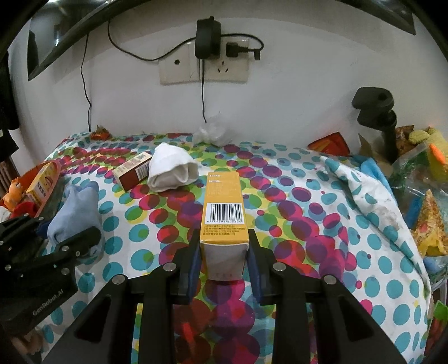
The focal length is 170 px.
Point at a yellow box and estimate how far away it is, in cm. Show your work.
Pixel: (224, 235)
Edges: (201, 226), (246, 226)
Apparent size = 246 - 201 = 45 px
Actual size: about 2.8 cm
Distance from the camera = focal length * actual size / apparent size = 170 * 2.8 / 45 = 10.6 cm
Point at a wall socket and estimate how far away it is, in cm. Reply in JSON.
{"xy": [181, 67], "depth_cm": 25.2}
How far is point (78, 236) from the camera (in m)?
0.107
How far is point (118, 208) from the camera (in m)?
0.195
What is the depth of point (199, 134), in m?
0.300
